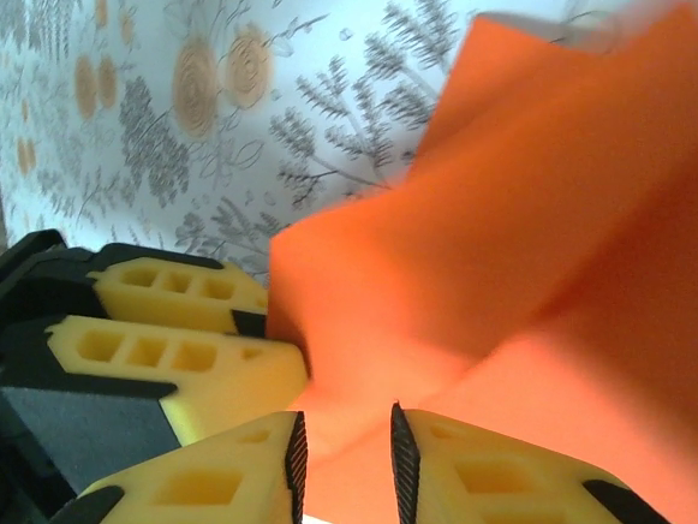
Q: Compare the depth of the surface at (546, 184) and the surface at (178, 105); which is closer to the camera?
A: the surface at (546, 184)
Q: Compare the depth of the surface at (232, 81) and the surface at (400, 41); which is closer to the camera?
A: the surface at (400, 41)
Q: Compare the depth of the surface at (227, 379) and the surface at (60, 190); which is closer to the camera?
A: the surface at (227, 379)
